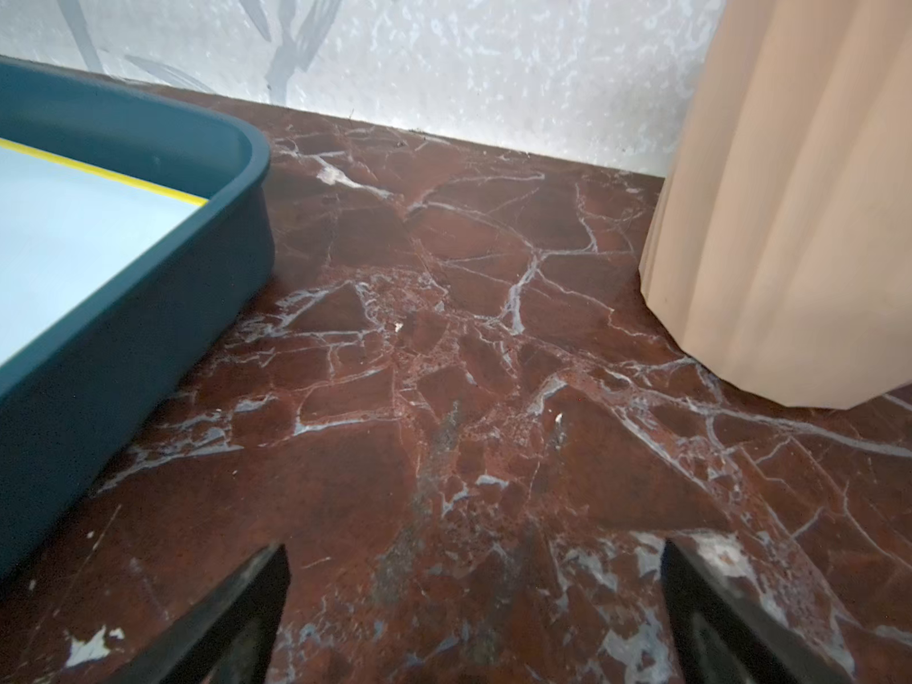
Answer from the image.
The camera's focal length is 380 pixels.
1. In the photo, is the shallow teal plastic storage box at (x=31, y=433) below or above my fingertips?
In the photo, the shallow teal plastic storage box at (x=31, y=433) is above the fingertips.
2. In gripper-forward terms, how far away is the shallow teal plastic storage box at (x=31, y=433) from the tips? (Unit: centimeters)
About 3 centimeters along the axis.
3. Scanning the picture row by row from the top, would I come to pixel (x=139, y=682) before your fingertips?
No.
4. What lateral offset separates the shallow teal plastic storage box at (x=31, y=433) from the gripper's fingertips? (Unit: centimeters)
14 centimeters left or so.
